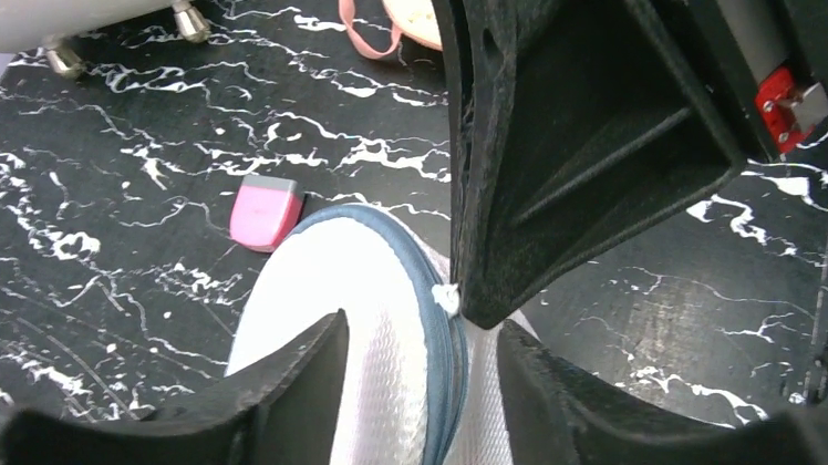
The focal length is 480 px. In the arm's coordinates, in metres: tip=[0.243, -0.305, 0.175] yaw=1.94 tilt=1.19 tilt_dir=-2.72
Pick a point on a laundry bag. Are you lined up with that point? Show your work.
Laundry bag: at (343, 288)
Going straight down, the gripper lands at: (420, 330)
Gap right in the picture ≈ -0.031 m
Gap up in the picture ≈ 0.020 m
Picture right, in the arm's axes = (cos(yaw), sin(yaw)) = (cos(1.94), sin(1.94)) = (-0.361, 0.933)
Picture up, in the arm's axes = (-sin(yaw), cos(yaw)) = (-0.933, -0.361)
Move = gap right · picture right + gap up · picture up = -0.031 · (-0.361, 0.933) + 0.020 · (-0.933, -0.361) = (-0.007, -0.036) m
Target = tip + move = (0.243, -0.305) + (-0.007, -0.036) = (0.236, -0.341) m
Length of the move = √((-0.007)² + (-0.036)²) = 0.037 m
Lined up (within 0.02 m)? 0.037 ≥ 0.02, so no
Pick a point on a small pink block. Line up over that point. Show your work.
Small pink block: at (265, 212)
Going straight down, the gripper lands at: (420, 330)
Gap right in the picture ≈ -0.134 m
Gap up in the picture ≈ 0.115 m
Picture right, in the arm's axes = (cos(yaw), sin(yaw)) = (cos(1.94), sin(1.94)) = (-0.361, 0.933)
Picture up, in the arm's axes = (-sin(yaw), cos(yaw)) = (-0.933, -0.361)
Move = gap right · picture right + gap up · picture up = -0.134 · (-0.361, 0.933) + 0.115 · (-0.933, -0.361) = (-0.059, -0.167) m
Target = tip + move = (0.243, -0.305) + (-0.059, -0.167) = (0.184, -0.472) m
Length of the move = √((-0.059)² + (-0.167)²) = 0.177 m
Lined up already (within 0.02 m)? 0.177 ≥ 0.02, so no
